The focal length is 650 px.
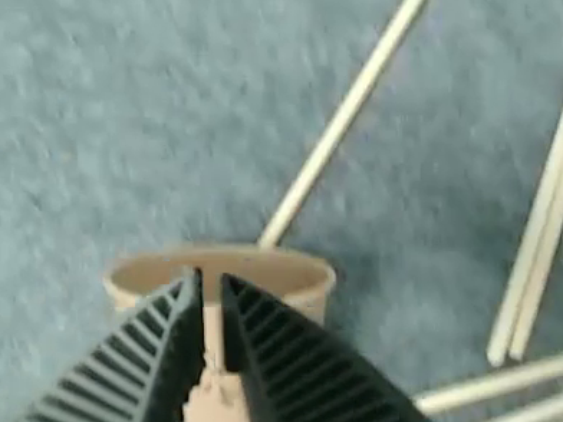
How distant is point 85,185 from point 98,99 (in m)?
0.038

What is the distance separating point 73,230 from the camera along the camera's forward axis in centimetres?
28.4

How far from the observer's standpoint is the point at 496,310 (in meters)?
0.266

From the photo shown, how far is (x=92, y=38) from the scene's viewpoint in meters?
0.281

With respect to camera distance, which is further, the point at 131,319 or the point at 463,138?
the point at 463,138

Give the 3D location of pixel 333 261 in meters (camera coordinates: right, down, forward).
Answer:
(0.021, 0.021, 0.269)

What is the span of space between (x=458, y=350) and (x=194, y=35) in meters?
0.170

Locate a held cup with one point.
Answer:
[285,274]

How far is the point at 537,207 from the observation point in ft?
0.863

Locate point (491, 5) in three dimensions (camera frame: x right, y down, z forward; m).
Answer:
(0.083, -0.082, 0.261)

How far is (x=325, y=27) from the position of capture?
10.69 inches

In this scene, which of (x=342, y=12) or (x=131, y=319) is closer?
(x=131, y=319)

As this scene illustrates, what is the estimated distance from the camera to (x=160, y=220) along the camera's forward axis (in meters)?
0.281

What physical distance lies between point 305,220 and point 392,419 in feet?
0.587

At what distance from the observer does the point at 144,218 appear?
28.1cm

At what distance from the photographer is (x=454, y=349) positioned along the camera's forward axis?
0.876 feet

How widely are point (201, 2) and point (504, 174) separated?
14.5cm
